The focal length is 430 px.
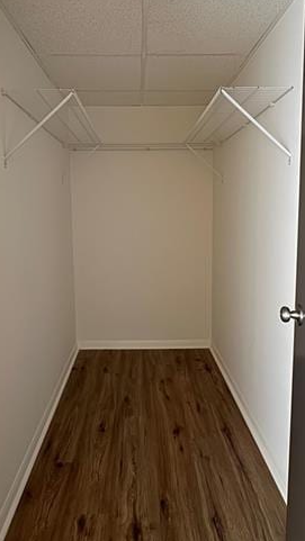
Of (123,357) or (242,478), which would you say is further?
(123,357)

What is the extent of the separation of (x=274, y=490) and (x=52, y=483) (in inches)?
42.3

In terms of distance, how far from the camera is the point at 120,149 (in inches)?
148

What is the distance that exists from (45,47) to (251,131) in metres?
1.27

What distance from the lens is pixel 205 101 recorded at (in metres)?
3.54

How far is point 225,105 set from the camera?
238 centimetres

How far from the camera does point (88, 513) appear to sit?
6.59 feet

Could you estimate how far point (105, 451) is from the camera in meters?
2.47

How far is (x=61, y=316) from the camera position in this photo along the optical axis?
3.33 meters

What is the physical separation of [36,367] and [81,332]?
1.55 m

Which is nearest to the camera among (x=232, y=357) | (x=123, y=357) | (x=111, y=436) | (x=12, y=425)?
(x=12, y=425)

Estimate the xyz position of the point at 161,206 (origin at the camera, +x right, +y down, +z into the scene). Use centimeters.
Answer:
(8, -59, 389)

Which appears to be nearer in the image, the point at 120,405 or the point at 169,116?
the point at 120,405

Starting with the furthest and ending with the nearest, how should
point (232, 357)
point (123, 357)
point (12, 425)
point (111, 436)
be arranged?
1. point (123, 357)
2. point (232, 357)
3. point (111, 436)
4. point (12, 425)

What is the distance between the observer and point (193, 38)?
2.16 m

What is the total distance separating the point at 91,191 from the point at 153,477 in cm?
243

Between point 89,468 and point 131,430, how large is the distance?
422mm

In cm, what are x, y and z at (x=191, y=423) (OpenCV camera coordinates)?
(24, 94, 278)

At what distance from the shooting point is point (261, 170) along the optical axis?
237 cm

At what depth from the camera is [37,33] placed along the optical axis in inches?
80.8

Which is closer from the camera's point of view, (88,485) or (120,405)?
(88,485)

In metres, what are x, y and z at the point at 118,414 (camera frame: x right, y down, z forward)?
(-0.22, 0.93, 2.89)

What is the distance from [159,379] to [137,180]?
5.62ft
